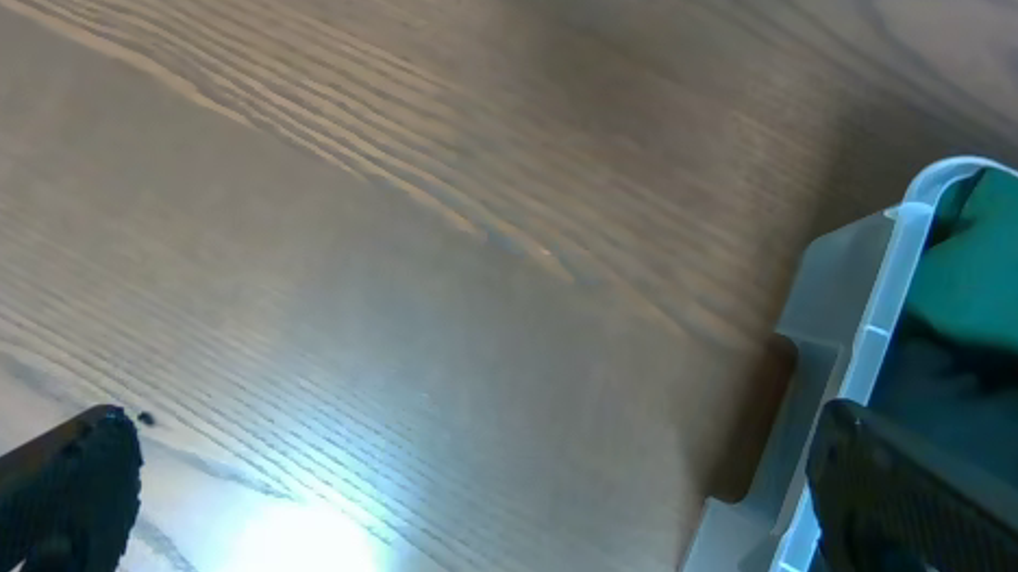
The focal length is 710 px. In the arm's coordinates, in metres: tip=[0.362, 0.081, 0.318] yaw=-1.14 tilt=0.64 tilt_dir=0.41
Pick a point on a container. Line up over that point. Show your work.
Container: at (842, 370)
Spot straight below the gripper: (446, 350)
Offset right in the image ≈ 0.163 m
Offset up in the image ≈ -0.004 m
Image right, in the arm's axes = (cos(yaw), sin(yaw)) = (cos(-1.14), sin(-1.14)) = (0.418, -0.909)
Image up, in the arm's axes = (-sin(yaw), cos(yaw)) = (0.909, 0.418)
Move = offset right · image right + offset up · image up = 0.163 · (0.418, -0.909) + (-0.004) · (0.909, 0.418) = (0.064, -0.150) m
New position = tip + move = (0.362, 0.081) + (0.064, -0.150) = (0.426, -0.069) m
Distance to move = √(0.064² + (-0.150)²) = 0.163 m
Already lined up (within 0.02 m)? 0.163 ≥ 0.02, so no
